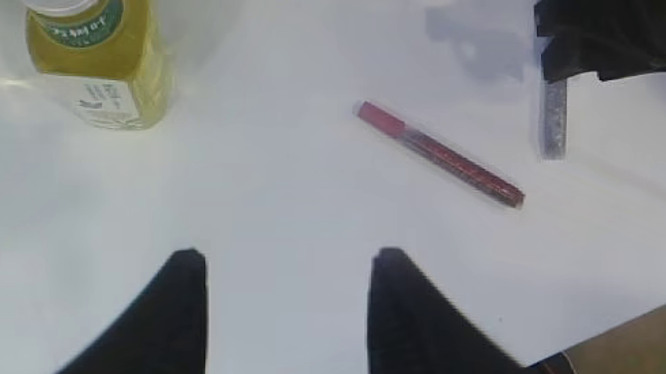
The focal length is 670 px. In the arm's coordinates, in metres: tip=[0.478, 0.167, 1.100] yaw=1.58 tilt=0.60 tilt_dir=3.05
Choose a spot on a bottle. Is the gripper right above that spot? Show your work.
Bottle: at (93, 40)
Where the gripper would land: (245, 278)
Offset right in the picture ≈ -0.079 m
Offset up in the picture ≈ 0.112 m
Picture right, in the arm's axes = (cos(yaw), sin(yaw)) = (cos(1.58), sin(1.58)) = (-0.009, 1.000)
Picture up, in the arm's axes = (-sin(yaw), cos(yaw)) = (-1.000, -0.009)
Move = offset right · picture right + offset up · picture up = -0.079 · (-0.009, 1.000) + 0.112 · (-1.000, -0.009) = (-0.111, -0.080) m
Goal = tip + move = (0.478, 0.167) + (-0.111, -0.080) = (0.367, 0.087) m
Length of the move = √((-0.111)² + (-0.080)²) = 0.137 m
Lined up (within 0.02 m)? 0.137 ≥ 0.02, so no
